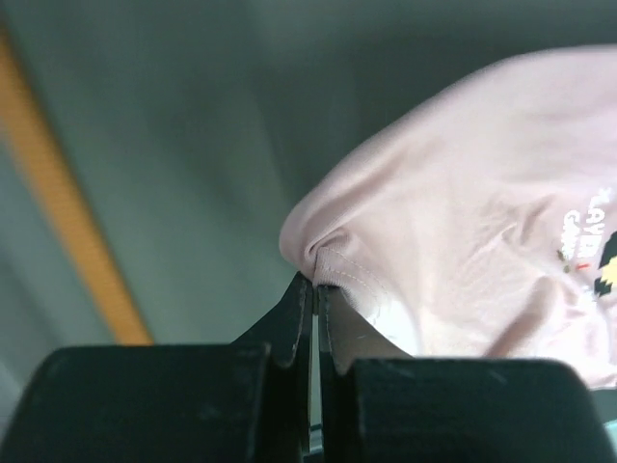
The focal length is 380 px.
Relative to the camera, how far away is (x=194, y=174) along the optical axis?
25.6 centimetres

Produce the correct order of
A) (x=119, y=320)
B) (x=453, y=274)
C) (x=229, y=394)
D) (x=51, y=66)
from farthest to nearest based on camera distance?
(x=453, y=274)
(x=119, y=320)
(x=51, y=66)
(x=229, y=394)

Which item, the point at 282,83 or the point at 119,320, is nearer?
the point at 282,83

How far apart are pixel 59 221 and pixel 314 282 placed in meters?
0.20

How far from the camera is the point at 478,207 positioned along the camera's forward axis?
0.934 feet

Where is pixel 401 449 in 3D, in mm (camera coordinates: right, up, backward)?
(7, -17, -29)

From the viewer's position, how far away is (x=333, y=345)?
77 mm

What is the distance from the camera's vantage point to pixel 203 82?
0.758ft

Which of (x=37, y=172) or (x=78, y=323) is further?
(x=78, y=323)

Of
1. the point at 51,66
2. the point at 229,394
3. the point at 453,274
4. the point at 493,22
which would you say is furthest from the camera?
the point at 453,274

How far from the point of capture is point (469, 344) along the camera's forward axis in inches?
13.87

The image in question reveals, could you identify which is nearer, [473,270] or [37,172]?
[37,172]

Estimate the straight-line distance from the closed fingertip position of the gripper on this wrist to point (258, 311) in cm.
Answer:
18.4

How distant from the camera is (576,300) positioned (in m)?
0.35

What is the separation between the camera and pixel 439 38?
24.5 cm

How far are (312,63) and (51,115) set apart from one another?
0.16 meters

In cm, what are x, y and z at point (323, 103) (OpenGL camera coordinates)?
(0.7, 8.6, -25.1)

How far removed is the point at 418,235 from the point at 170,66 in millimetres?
202

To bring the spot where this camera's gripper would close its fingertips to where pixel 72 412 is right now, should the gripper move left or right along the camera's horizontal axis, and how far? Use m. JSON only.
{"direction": "left", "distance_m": 0.021}

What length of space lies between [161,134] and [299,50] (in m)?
0.10

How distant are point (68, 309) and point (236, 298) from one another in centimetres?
12.3

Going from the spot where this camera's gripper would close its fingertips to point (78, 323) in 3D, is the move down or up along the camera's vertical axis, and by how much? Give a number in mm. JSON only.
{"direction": "down", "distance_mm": 51}

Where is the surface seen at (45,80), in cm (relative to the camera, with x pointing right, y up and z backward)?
(-15.4, 8.7, -21.4)

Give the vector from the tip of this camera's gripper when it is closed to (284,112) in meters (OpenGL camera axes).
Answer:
(-0.020, 0.098, -0.100)

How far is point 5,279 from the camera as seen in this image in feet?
0.85

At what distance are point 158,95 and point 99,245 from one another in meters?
0.11

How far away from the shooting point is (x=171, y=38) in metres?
0.22
